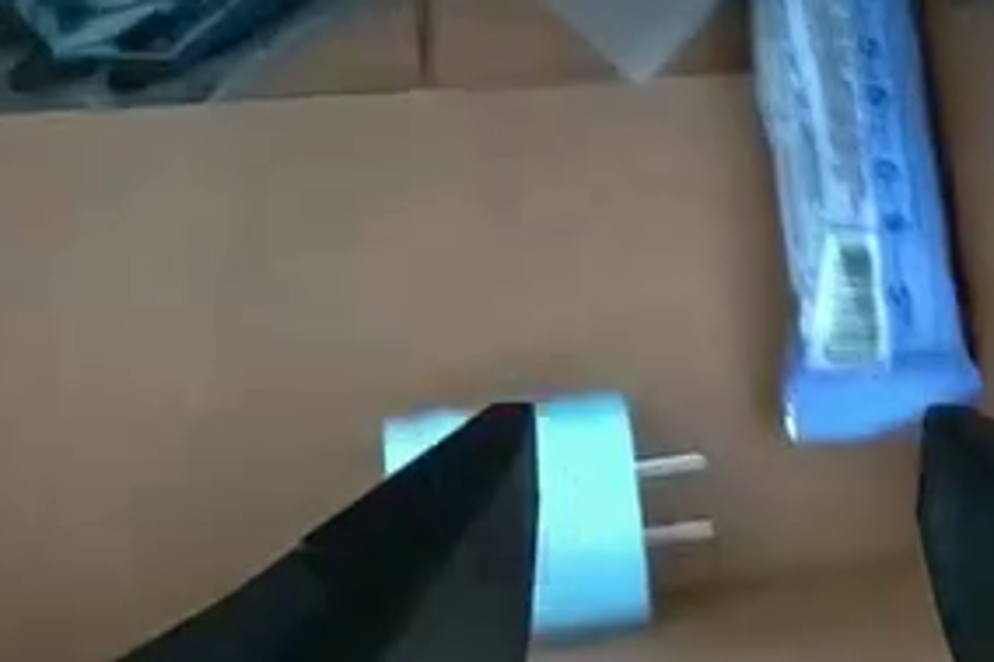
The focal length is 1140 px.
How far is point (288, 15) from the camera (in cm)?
22.0
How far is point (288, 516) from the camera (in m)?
0.221
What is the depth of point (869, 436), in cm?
23.8
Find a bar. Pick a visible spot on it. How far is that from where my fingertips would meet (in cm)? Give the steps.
Where the fingertips would meet: at (738, 455), depth ~ 10.9 cm
Bar: at (862, 159), depth ~ 22.5 cm
Forward = object depth - fingertip depth = 22.5 - 10.9 = 11.6 cm
Right of the fingertips ~ 3.6 cm
Down from the fingertips ~ -3.8 cm
Straight-line distance = sqrt(forward**2 + right**2 + down**2) = sqrt(11.6**2 + 3.6**2 + (-3.8)**2) = 12.7 cm
